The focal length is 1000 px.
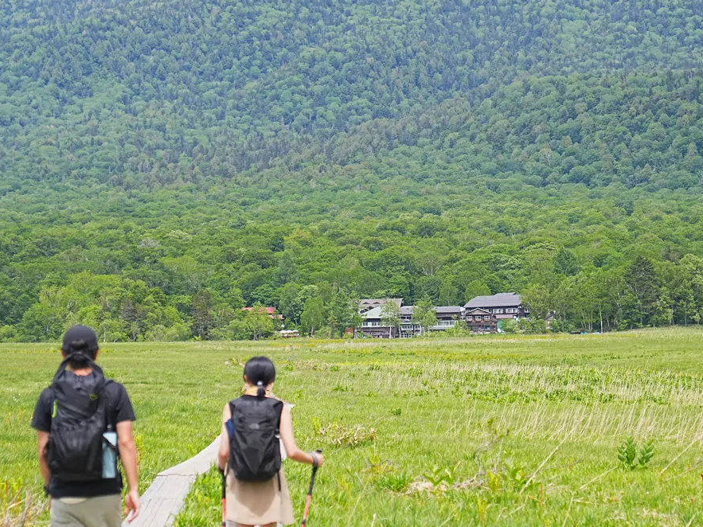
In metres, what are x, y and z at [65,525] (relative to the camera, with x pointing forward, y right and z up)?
(7.26, -2.04, -1.87)

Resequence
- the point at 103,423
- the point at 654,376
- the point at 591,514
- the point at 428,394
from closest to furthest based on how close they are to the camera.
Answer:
the point at 103,423, the point at 591,514, the point at 428,394, the point at 654,376

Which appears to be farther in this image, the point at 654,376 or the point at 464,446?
the point at 654,376

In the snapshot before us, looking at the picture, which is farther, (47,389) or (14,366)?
(14,366)

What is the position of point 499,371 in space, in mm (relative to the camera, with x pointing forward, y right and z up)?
(49207, 7311, -5329)

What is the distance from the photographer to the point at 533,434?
2296 cm

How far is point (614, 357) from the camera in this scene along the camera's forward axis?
6079 centimetres

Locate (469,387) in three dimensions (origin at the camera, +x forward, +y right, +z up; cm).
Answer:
(4002, 473, -497)

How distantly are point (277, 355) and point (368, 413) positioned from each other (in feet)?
147

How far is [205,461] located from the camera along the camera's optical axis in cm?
1677

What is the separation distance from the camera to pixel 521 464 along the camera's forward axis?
55.2ft

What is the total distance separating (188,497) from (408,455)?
21.0ft

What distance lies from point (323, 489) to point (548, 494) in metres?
3.20

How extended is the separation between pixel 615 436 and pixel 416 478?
8.33 metres

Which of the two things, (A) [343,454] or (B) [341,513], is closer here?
(B) [341,513]

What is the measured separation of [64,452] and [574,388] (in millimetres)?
32787

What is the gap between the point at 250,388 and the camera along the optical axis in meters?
8.45

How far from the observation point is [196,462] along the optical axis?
1667cm

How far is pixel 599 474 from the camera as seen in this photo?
15.8 m

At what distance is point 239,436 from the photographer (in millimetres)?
8105

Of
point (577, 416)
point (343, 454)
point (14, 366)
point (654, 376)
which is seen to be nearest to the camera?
point (343, 454)

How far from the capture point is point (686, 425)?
23.9 meters

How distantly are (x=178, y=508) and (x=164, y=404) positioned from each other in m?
18.8
